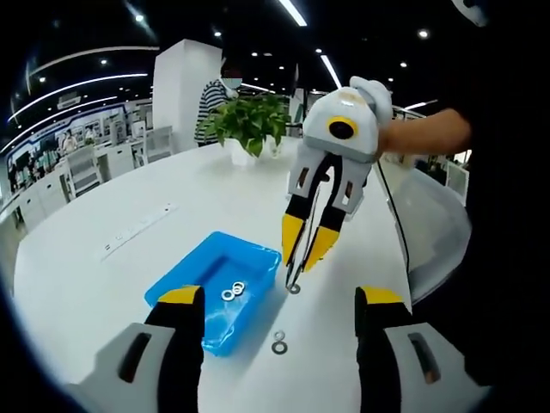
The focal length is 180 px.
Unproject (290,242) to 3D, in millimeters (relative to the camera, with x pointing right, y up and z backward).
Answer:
(11, -33, -169)

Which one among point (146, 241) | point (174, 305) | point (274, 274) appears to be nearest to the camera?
point (174, 305)

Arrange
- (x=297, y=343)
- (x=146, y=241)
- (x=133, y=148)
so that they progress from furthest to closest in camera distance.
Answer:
(x=133, y=148)
(x=146, y=241)
(x=297, y=343)

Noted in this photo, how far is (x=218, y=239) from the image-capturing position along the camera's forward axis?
28.6 cm

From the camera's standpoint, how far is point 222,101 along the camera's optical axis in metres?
1.31

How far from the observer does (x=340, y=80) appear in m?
4.13

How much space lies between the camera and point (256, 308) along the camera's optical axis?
0.22 metres

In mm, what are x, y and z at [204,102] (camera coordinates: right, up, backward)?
(-642, 908, -1299)

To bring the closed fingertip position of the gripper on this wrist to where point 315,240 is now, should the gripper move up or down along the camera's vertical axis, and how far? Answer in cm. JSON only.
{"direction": "up", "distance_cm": 2.8}

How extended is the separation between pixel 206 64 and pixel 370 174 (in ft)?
11.59

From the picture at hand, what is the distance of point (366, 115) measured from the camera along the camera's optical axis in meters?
0.12

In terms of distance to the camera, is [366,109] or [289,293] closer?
[366,109]

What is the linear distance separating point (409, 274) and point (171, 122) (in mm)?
3552

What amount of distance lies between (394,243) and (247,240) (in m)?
0.34

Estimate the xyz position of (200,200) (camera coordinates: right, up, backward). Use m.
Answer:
(-0.223, 0.018, -0.486)

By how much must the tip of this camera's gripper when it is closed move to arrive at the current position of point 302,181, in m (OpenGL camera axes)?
(0.021, 0.085, -0.070)

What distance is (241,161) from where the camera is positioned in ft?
2.58

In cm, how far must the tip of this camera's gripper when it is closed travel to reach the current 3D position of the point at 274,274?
14.0

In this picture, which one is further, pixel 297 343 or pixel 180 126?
pixel 180 126

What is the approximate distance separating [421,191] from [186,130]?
129.58 inches

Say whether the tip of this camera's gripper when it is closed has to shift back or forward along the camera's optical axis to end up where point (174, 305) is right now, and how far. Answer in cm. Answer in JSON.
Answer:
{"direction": "back", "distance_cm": 4.4}

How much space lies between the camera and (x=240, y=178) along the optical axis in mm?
654

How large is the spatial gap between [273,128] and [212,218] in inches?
18.12

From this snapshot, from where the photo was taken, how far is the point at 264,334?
0.19 metres

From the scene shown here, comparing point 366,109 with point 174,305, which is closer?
point 174,305

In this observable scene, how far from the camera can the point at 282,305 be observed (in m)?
0.23

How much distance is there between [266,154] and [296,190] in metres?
0.90
